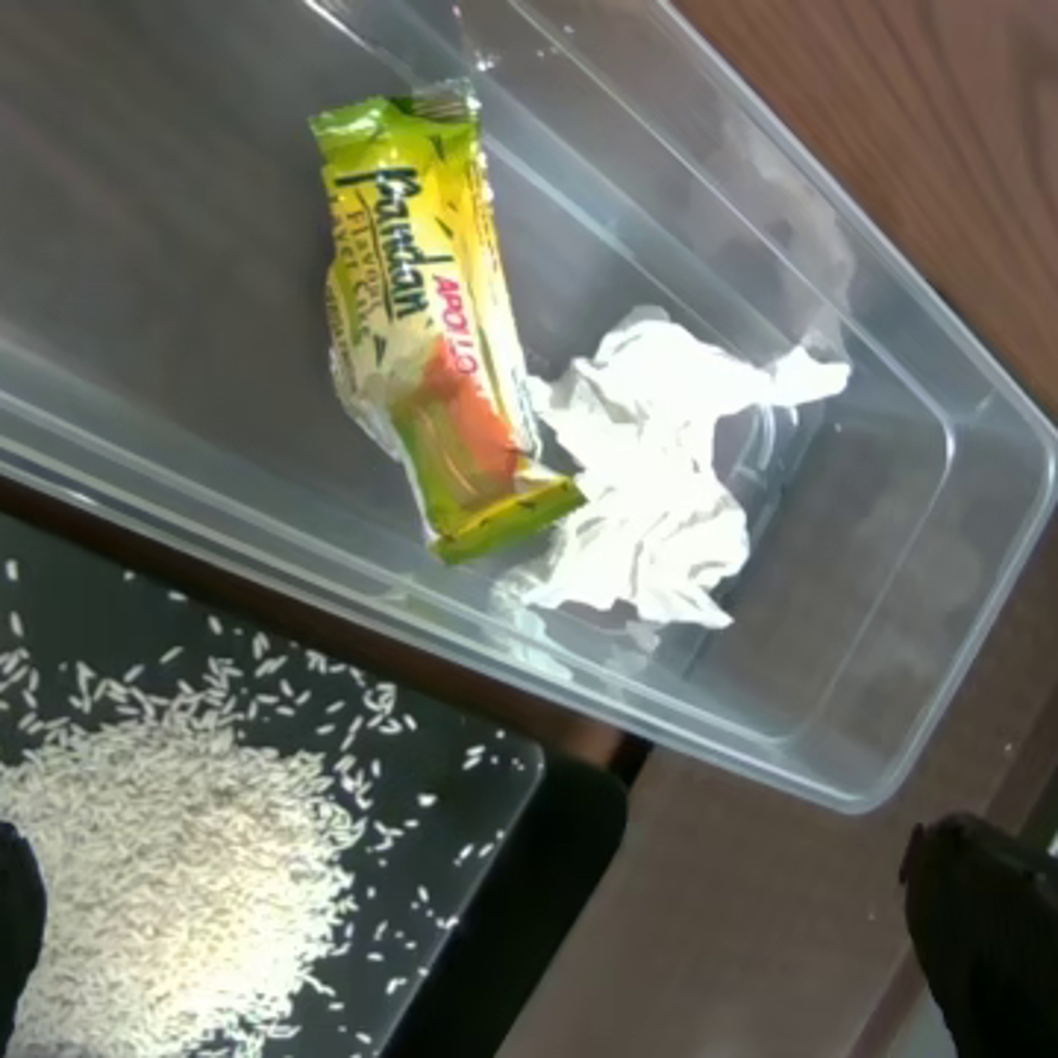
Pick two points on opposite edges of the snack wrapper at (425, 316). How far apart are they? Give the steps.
Real span ~ 12.7 cm
Edge pixels: (368, 100), (487, 549)
Span in pixels = sqrt((487 - 368)**2 + (549 - 100)**2) = 465 px
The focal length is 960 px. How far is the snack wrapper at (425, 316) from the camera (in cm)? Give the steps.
Depth = focal length * real span / span in pixels = 960 * 12.7 / 465 = 26.2 cm
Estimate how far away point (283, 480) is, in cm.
27.6
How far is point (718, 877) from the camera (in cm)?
43.6
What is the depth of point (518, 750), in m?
0.354
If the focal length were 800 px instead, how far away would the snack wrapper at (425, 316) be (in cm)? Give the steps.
Depth = focal length * real span / span in pixels = 800 * 12.7 / 465 = 21.8 cm
